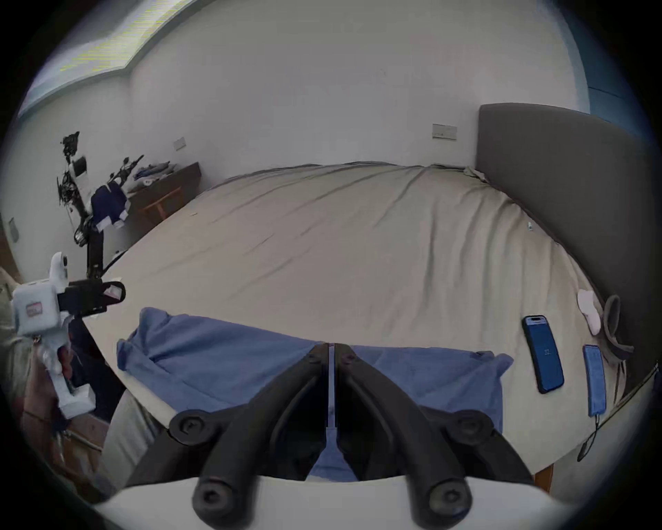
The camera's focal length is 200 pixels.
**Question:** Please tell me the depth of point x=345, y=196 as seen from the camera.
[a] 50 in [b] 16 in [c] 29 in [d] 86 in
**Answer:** [c]

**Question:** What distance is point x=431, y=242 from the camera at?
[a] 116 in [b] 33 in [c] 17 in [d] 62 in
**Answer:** [c]

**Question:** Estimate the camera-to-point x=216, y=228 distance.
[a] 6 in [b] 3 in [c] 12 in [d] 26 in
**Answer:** [d]

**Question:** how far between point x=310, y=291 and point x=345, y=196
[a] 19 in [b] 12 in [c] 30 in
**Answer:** [a]

